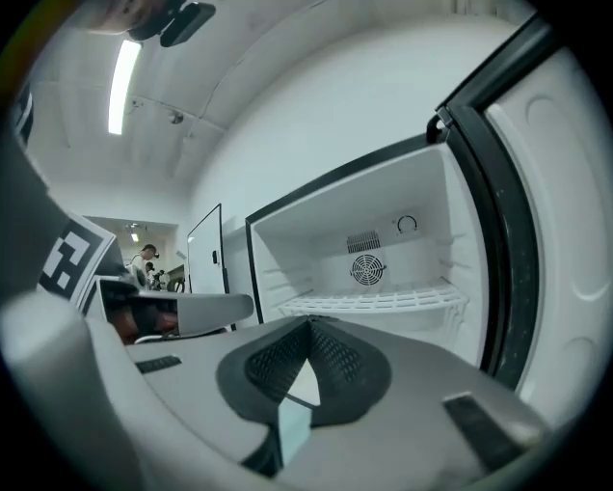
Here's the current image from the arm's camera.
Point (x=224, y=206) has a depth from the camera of 141.8 cm.
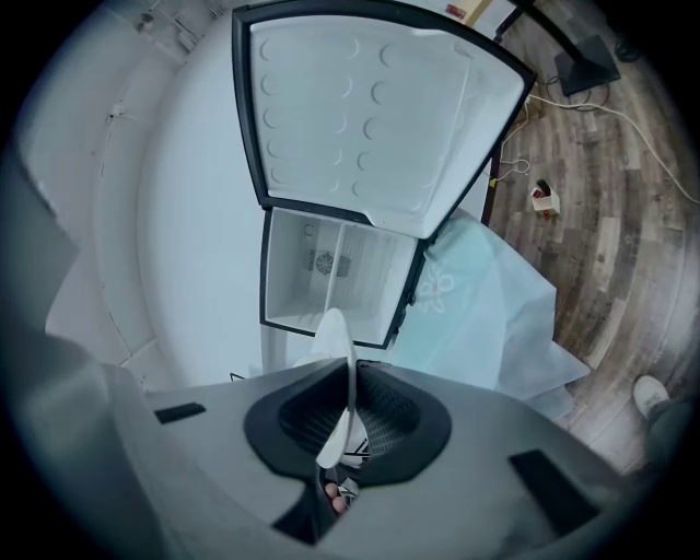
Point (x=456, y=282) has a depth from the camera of 30.4 cm.
